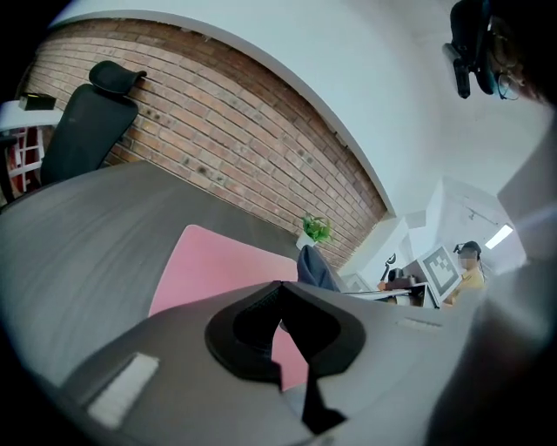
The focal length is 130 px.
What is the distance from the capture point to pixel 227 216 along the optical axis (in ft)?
1.767

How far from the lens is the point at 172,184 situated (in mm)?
450

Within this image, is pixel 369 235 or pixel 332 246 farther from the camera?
pixel 369 235

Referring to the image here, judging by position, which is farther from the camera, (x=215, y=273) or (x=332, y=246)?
(x=332, y=246)

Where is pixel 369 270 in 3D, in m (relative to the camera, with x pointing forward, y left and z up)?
(1.178, -0.942, -0.535)

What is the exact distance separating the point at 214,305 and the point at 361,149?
868mm

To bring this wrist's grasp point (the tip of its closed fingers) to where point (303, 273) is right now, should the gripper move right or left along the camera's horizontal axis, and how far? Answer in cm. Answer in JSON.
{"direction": "right", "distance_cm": 2.4}

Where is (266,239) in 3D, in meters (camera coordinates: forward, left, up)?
(0.582, 0.060, -0.087)

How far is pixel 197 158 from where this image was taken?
20.91 inches

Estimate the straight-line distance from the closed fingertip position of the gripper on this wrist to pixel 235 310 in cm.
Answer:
6.0

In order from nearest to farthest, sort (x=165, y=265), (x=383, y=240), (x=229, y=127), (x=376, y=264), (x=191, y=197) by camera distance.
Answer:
1. (x=165, y=265)
2. (x=191, y=197)
3. (x=229, y=127)
4. (x=383, y=240)
5. (x=376, y=264)

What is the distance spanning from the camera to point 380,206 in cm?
109.3

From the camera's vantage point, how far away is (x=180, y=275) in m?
0.204

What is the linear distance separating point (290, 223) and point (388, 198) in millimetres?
834

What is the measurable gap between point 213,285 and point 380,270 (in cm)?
180.7

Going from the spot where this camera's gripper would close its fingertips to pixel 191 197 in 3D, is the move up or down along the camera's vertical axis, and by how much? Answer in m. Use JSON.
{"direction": "up", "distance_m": 0.145}

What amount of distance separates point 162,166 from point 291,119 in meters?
0.689

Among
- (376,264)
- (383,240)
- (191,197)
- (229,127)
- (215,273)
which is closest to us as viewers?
(215,273)

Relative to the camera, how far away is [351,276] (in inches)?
44.09

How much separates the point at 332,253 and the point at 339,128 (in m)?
0.999

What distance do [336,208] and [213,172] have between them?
32.59 inches

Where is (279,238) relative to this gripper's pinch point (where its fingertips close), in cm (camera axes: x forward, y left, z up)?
(57.5, 0.9, -4.4)

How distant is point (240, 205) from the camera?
69.9 cm

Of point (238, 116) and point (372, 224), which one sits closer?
point (238, 116)

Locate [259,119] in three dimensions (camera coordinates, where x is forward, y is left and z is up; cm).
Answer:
(53.8, 9.7, 48.2)

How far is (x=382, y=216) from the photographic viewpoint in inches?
46.24

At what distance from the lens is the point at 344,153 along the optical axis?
746 mm
